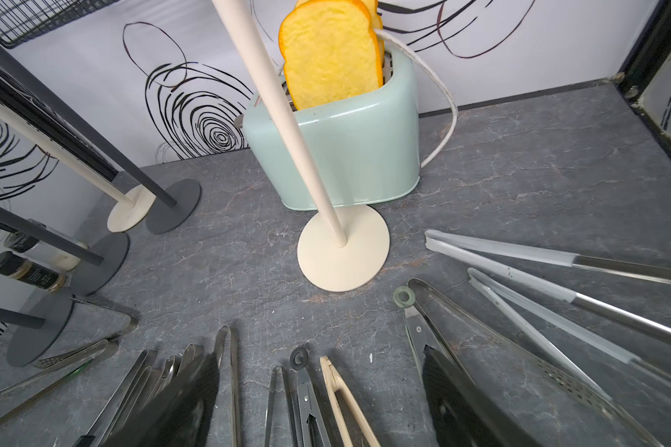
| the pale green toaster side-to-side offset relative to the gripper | Right: 4.5 cm. |
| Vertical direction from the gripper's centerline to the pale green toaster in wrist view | Up. |
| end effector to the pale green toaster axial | 23.7 cm. |
